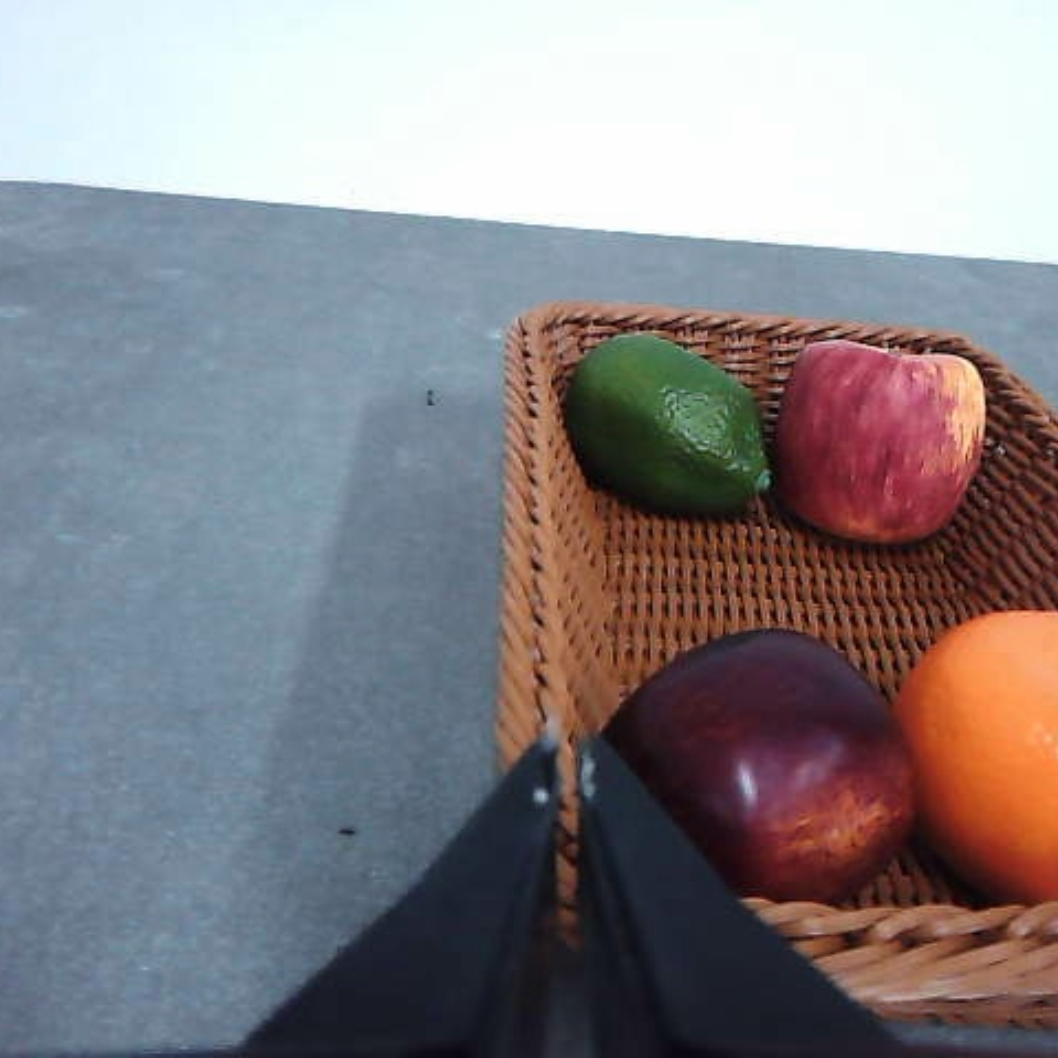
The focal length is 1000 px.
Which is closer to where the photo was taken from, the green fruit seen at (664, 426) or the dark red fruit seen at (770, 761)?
The dark red fruit.
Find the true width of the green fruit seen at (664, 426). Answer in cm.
~5.8 cm.
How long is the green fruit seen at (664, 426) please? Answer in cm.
~8.4 cm.
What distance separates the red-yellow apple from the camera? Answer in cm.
~33.2 cm.
